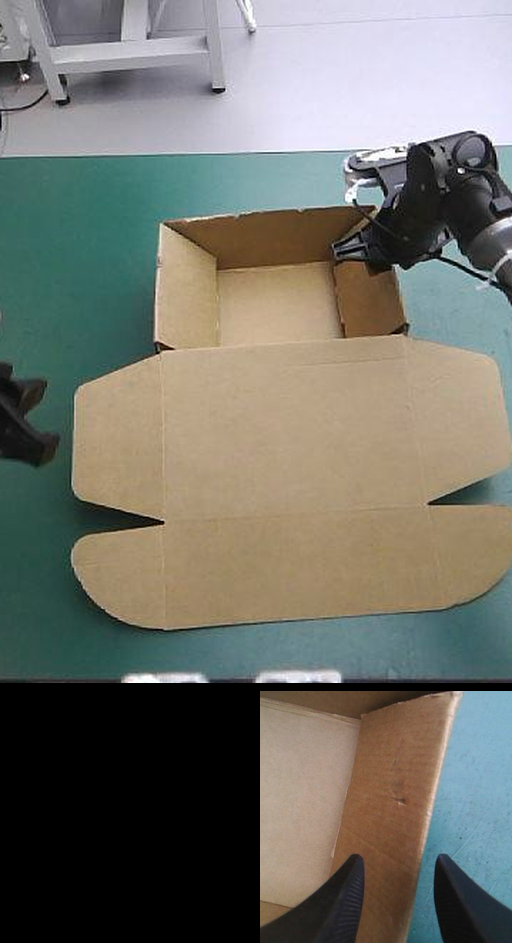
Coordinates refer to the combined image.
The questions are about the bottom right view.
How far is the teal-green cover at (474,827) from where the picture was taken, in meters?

0.228

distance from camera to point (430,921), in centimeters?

23.3

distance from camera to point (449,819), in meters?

0.229

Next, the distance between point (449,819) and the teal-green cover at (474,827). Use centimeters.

2.3

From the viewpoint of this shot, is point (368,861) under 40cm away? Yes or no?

Yes

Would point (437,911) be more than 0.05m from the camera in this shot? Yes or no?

Yes

